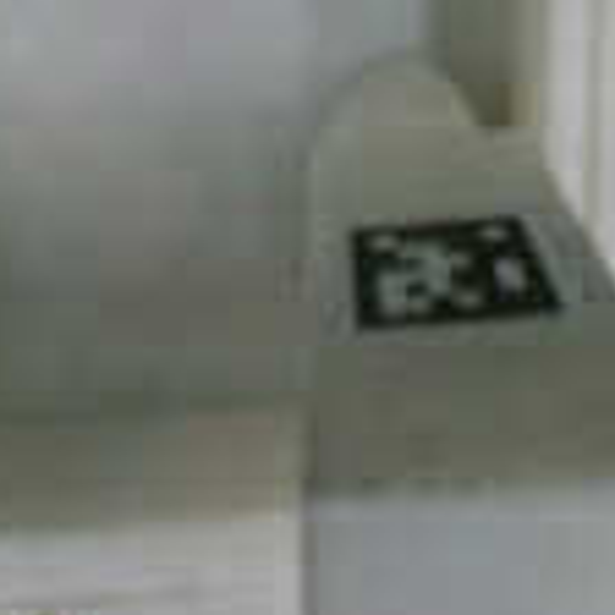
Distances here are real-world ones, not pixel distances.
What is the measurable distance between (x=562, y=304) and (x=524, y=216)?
16mm

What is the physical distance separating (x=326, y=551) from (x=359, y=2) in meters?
0.09

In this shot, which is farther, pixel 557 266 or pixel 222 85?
pixel 222 85

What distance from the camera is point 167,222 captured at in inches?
5.91

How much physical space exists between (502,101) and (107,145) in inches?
2.65

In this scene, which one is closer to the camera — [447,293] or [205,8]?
[447,293]

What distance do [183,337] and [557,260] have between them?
81 millimetres

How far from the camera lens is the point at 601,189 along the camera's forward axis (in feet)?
0.41

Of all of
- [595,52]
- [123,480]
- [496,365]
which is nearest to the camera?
[496,365]

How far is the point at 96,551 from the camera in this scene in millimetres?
134

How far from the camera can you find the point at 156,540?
0.13m

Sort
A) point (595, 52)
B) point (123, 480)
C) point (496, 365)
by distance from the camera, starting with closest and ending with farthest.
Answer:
point (496, 365) < point (595, 52) < point (123, 480)

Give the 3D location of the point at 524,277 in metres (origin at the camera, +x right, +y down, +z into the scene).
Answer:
(0.022, -0.002, 0.086)

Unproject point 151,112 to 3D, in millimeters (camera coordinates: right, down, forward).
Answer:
(-26, -18, 147)

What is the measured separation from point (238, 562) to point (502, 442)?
0.07 meters

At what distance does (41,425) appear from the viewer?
0.513 ft

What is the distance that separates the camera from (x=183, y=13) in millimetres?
144

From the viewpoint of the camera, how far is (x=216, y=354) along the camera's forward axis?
15.4 cm

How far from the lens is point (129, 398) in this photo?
0.16 meters

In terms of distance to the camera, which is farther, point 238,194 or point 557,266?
point 238,194

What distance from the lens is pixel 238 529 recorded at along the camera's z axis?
134mm

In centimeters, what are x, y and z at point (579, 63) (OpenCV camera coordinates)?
(3.9, -2.0, 12.1)
